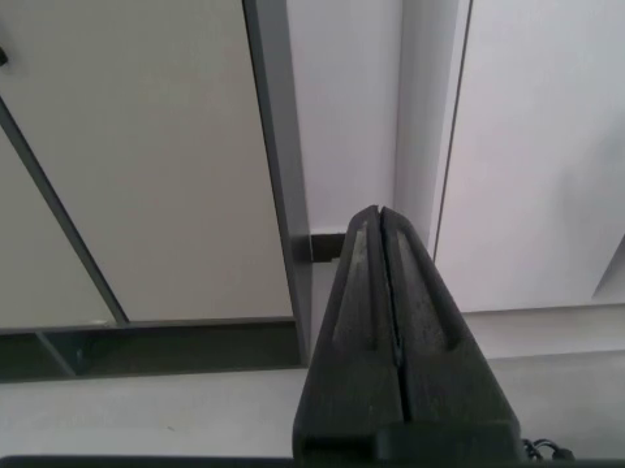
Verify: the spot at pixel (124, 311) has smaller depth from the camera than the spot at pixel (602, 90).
no
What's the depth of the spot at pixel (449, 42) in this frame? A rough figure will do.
Roughly 35 cm from the viewpoint.
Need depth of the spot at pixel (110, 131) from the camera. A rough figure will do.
Close to 40 cm.
